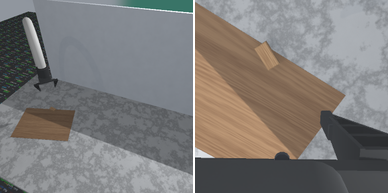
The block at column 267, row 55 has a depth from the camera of 27.5 cm.
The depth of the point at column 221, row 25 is 27.1 cm.
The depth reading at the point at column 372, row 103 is 34.1 cm.
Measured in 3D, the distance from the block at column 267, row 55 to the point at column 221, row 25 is 9.2 cm.
